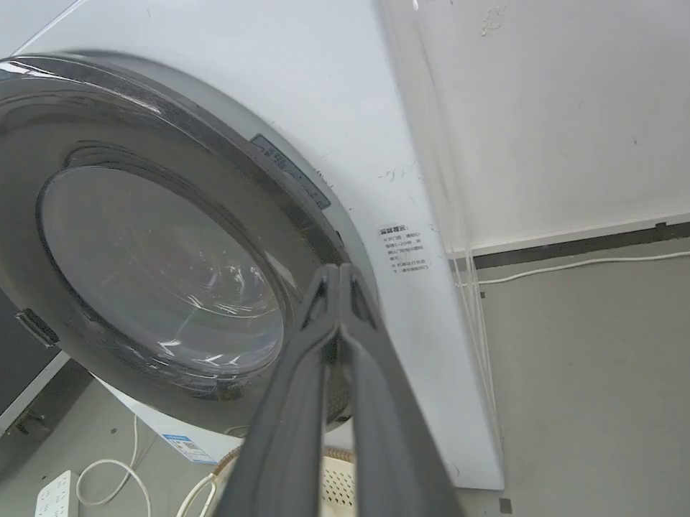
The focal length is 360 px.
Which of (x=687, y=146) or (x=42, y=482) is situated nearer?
(x=687, y=146)

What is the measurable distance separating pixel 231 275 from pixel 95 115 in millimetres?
226

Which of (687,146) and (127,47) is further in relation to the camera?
(687,146)

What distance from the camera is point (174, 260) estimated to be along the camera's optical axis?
43.1 cm

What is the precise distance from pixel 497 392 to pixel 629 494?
22.8 centimetres

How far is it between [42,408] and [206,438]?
3.098 ft

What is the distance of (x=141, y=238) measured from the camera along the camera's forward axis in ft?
1.369

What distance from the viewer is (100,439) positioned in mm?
944

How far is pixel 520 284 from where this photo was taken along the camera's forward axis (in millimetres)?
866

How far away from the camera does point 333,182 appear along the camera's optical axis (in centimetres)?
26.9

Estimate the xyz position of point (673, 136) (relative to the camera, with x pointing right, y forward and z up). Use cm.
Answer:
(63.2, 67.7, 23.5)

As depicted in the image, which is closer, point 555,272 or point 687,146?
point 687,146

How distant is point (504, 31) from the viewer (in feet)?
2.082

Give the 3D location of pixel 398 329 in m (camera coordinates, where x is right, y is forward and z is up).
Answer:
(0.052, 0.347, -0.068)

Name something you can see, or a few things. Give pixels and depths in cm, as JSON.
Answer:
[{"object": "door", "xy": [159, 286], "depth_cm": 46.4}]

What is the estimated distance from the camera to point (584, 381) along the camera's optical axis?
63.0 cm

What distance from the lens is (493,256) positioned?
0.922 meters

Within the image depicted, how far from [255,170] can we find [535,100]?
2.229 feet
